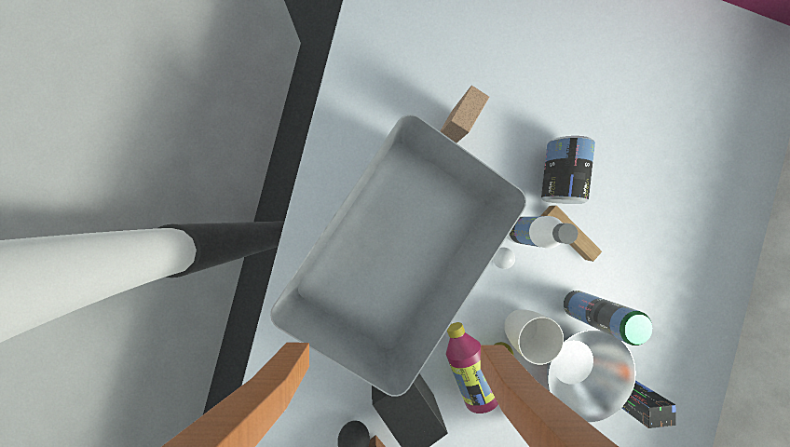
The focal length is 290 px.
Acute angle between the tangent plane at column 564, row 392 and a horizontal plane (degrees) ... 45 degrees
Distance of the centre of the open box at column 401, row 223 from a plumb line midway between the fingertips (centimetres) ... 3.7 cm
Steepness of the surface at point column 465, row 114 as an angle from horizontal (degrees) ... 0 degrees
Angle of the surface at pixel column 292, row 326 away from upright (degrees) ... 0 degrees
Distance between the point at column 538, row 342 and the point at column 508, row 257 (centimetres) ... 17.9 cm
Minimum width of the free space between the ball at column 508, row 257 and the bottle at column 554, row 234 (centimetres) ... 1.8 cm
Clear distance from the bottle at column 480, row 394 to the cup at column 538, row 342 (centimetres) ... 5.3 cm
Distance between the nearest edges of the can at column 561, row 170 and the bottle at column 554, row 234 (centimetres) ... 4.0 cm
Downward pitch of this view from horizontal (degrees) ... 85 degrees
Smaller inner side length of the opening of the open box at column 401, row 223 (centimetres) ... 21.2 cm
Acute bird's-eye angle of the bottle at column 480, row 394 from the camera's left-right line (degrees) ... 68 degrees
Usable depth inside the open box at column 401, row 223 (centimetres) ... 13.9 cm
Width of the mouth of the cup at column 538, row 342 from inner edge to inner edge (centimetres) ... 7.9 cm
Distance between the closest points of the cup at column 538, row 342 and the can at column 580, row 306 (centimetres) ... 5.2 cm
